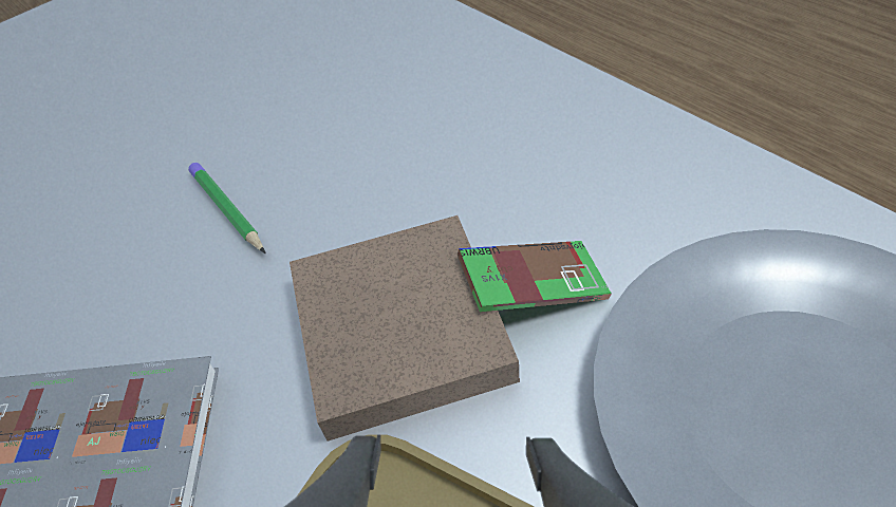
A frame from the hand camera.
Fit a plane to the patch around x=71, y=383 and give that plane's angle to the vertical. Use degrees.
about 90 deg
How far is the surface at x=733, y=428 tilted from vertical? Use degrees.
about 90 deg
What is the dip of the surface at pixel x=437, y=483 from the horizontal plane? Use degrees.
about 1 deg
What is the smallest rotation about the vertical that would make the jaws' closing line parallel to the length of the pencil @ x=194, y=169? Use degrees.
about 52 deg
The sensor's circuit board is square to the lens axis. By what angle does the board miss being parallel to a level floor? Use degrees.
about 41 deg
